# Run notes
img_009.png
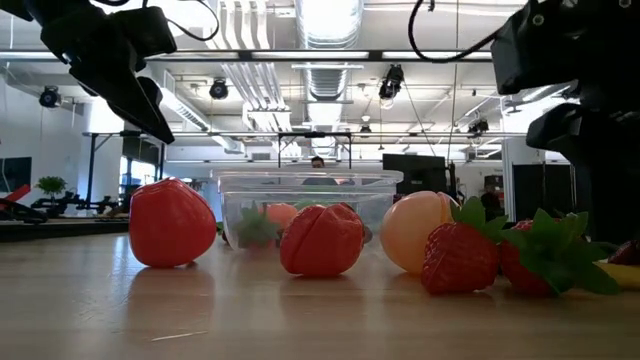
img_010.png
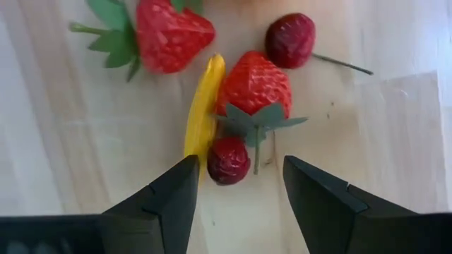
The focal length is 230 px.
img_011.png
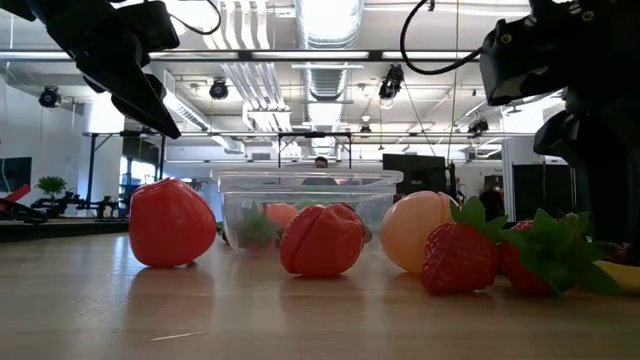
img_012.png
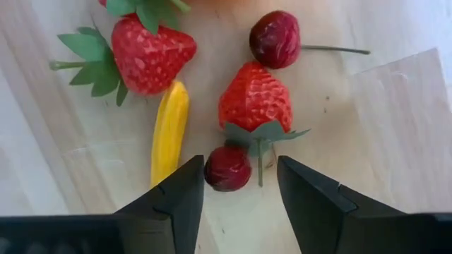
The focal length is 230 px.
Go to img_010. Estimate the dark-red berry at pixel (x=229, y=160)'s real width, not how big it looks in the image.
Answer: approx. 18 millimetres
